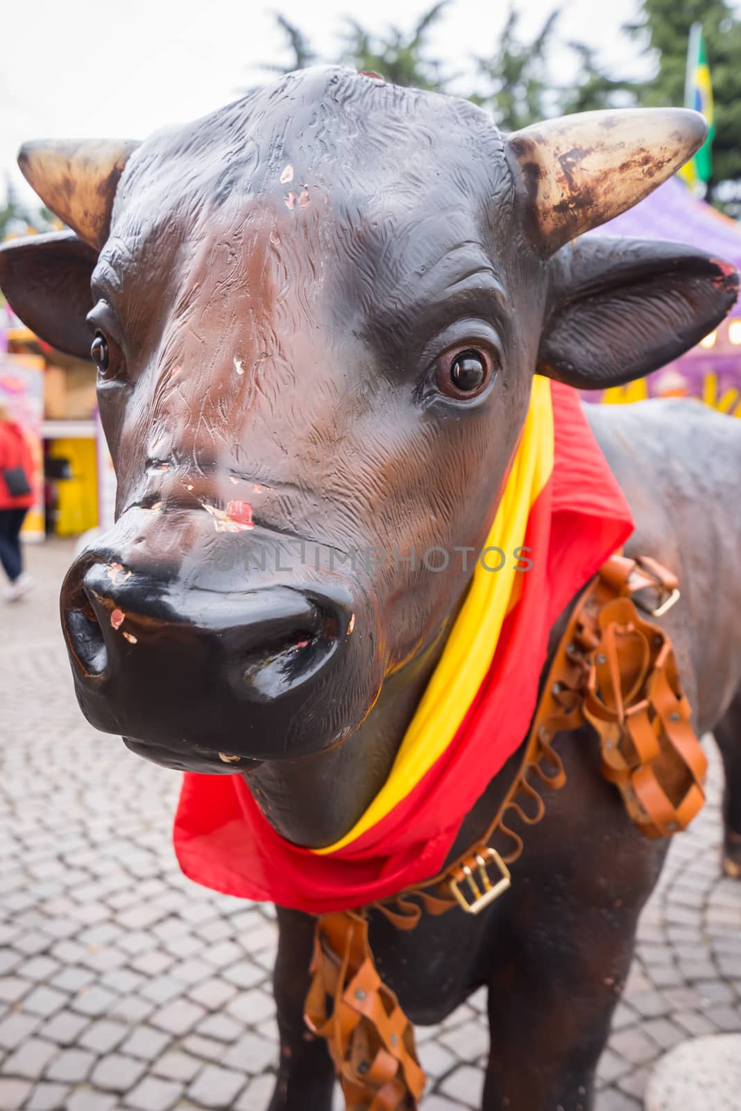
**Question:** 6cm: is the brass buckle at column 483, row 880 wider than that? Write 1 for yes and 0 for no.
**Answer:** 0

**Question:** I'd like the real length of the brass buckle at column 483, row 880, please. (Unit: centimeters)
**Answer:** 5.4cm

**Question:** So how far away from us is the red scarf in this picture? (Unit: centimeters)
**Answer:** 91.5cm

